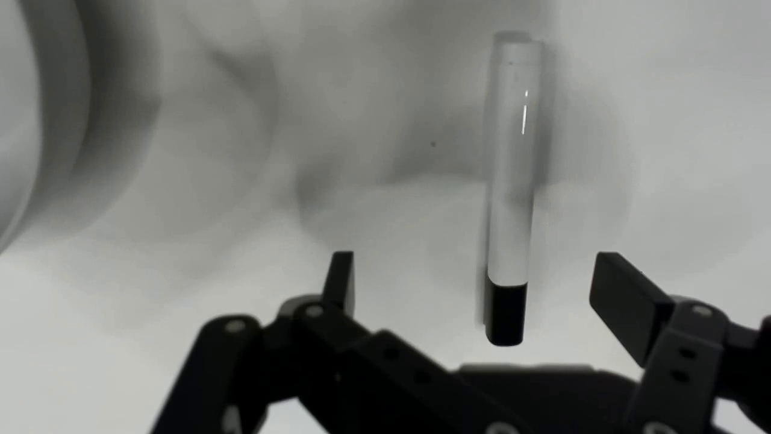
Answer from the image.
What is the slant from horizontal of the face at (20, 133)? 12 deg.
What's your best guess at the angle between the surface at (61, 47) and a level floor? 76 deg.
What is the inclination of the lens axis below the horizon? 68 deg.
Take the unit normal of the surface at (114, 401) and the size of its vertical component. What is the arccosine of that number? 0 deg.
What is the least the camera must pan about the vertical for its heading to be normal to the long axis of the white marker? 86 deg.
